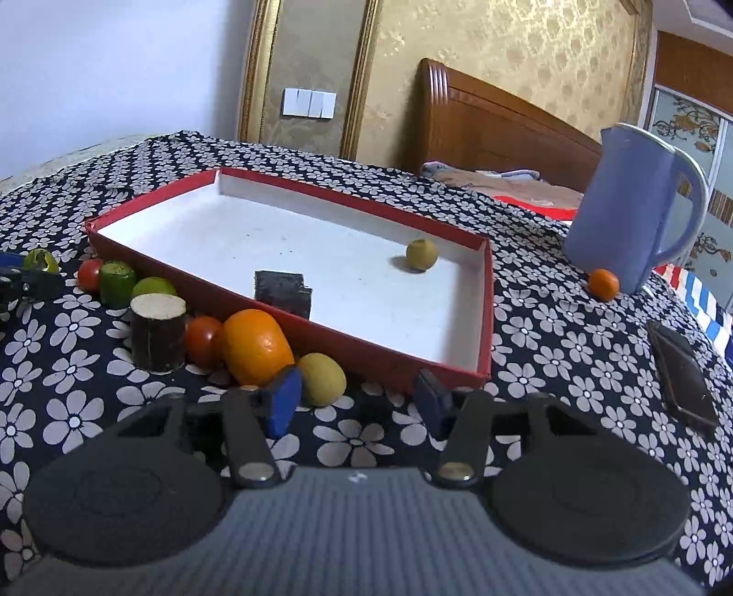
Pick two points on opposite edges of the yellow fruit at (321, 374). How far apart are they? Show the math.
Real size ≈ 2.7 cm
Edge pixels: (316, 353), (330, 403)
Size in the image = √((330 − 316)² + (403 − 353)²) = 52 px
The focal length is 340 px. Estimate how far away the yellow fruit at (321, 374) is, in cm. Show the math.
Distance from the camera = focal length × real size / size in the image = 340 × 2.7 / 52 = 17.7 cm
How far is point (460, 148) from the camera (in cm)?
123.4
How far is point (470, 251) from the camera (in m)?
0.320
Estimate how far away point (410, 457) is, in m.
0.148
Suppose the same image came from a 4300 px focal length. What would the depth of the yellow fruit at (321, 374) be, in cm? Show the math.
Distance from the camera = focal length × real size / size in the image = 4300 × 2.7 / 52 = 223.3 cm
